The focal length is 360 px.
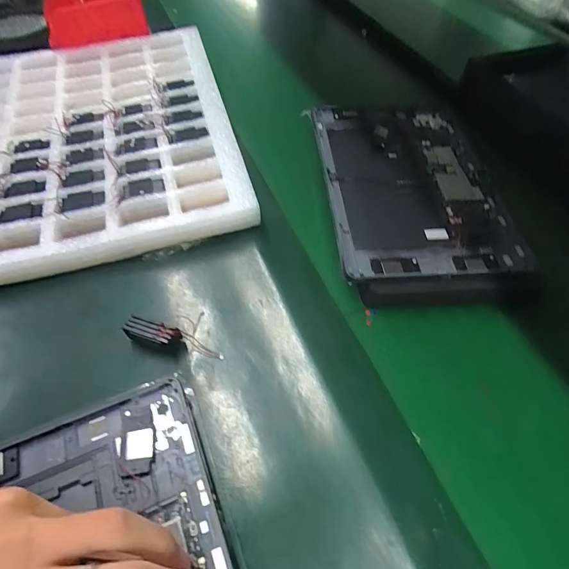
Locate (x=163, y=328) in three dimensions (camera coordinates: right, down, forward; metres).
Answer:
(-0.087, 0.032, 0.262)

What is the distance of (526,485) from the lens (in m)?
0.246

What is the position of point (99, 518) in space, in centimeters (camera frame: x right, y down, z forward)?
(-8.5, 10.7, 16.7)

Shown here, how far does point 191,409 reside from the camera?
24.2 centimetres

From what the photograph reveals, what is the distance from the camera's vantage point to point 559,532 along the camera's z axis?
0.235m

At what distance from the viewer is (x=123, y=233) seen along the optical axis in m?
0.305

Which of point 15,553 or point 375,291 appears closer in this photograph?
point 15,553

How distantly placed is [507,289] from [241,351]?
223mm

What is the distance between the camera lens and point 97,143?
0.373 metres

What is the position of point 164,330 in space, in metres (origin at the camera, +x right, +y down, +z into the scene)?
(-0.086, 0.033, 0.262)

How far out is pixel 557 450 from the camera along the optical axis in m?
0.254

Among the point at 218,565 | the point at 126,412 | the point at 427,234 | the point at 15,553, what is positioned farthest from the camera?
the point at 427,234

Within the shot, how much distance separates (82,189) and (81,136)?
8.6 cm

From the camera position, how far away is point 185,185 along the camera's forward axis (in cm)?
33.4

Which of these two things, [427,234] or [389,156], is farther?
[389,156]

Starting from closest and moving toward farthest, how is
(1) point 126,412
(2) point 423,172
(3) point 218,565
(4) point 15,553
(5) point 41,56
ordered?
1. (4) point 15,553
2. (3) point 218,565
3. (1) point 126,412
4. (2) point 423,172
5. (5) point 41,56

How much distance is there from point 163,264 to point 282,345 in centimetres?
13.2

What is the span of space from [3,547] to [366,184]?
1.153 feet

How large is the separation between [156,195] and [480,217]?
0.976 feet

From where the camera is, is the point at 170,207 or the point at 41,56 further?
the point at 41,56

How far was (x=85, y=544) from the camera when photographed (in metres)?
0.160

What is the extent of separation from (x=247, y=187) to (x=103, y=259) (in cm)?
13.9

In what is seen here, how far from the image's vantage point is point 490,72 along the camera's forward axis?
51.9cm
